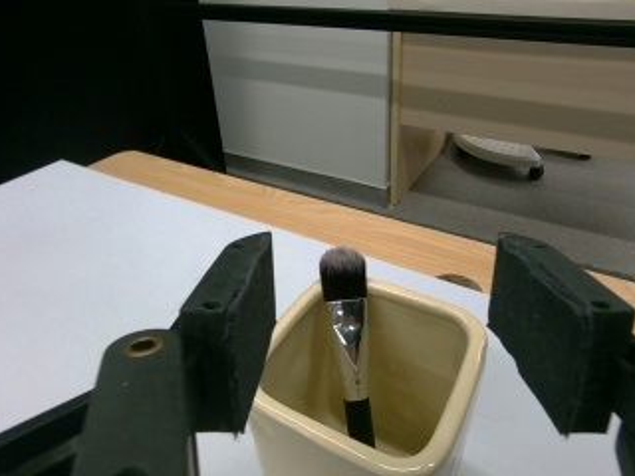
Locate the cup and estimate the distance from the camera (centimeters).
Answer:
[423,417], 22.1 centimeters

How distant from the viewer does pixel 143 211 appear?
485 millimetres

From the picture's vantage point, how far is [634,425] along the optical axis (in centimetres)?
6.2

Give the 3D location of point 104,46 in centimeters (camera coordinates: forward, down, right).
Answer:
(134.3, -58.1, -64.3)

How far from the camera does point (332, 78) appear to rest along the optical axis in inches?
58.05

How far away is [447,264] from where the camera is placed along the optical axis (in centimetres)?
40.0

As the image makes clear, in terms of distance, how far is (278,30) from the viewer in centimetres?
148.9

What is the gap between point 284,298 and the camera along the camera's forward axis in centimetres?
35.2

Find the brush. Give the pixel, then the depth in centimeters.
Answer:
(346, 328), 19.1 centimeters

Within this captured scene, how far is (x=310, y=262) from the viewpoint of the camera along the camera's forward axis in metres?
0.389

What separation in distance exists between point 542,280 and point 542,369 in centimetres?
1.7

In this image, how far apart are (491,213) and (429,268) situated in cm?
126.7

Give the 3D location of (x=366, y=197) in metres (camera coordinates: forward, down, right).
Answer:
(1.651, -0.156, 0.189)

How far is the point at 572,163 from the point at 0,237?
2.015 metres

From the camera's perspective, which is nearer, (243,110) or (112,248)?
(112,248)

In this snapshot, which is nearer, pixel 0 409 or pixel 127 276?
pixel 0 409

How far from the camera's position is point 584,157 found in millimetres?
1861

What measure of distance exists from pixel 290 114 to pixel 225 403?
5.424 feet

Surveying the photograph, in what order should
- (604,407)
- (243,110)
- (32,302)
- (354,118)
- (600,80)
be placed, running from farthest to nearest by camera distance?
(243,110) → (354,118) → (600,80) → (32,302) → (604,407)
